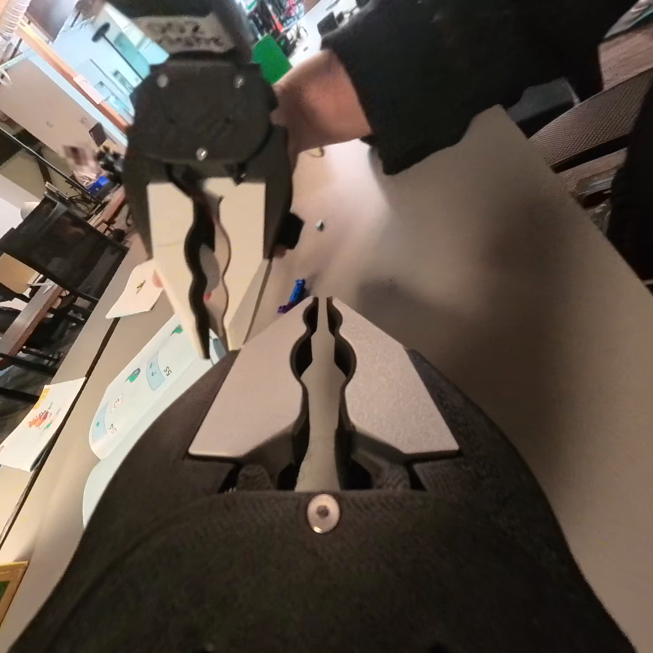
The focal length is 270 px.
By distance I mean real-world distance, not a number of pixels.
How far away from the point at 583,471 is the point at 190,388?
14.2 cm

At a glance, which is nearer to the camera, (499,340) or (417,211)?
(499,340)

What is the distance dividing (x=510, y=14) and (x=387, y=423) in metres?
0.272

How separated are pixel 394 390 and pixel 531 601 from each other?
47mm

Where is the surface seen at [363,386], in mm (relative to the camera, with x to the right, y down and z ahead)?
(11, 18, 82)

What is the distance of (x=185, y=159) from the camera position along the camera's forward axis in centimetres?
14.7

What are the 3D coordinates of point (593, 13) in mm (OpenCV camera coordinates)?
(173, -203, 178)

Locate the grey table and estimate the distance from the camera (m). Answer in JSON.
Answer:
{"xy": [477, 300], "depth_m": 0.156}

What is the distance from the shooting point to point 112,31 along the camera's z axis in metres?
4.851

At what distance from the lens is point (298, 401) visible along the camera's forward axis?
7.7 cm

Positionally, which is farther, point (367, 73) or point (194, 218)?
point (367, 73)

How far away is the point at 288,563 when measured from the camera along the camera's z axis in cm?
4.4

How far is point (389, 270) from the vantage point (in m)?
0.201

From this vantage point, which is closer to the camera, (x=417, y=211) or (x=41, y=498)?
(x=417, y=211)

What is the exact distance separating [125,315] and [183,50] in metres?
0.438

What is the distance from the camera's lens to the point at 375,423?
7.1 cm

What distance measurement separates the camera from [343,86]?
7.57 inches

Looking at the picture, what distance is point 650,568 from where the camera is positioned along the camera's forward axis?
0.279 feet
